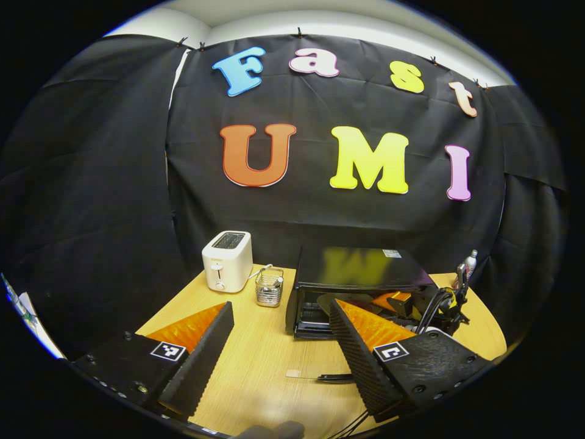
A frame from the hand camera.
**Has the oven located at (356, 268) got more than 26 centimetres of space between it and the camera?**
Yes

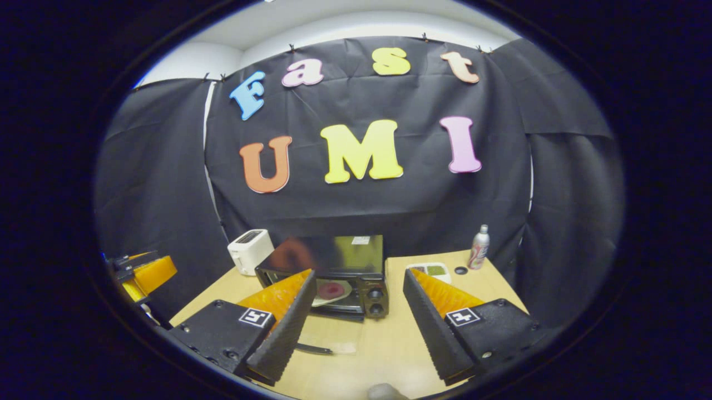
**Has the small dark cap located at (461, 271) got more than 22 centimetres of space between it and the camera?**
Yes

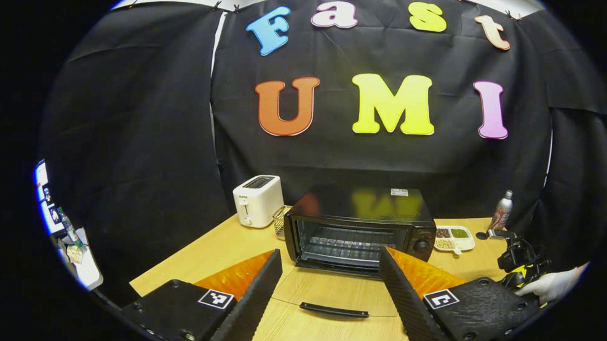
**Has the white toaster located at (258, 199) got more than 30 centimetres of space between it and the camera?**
Yes

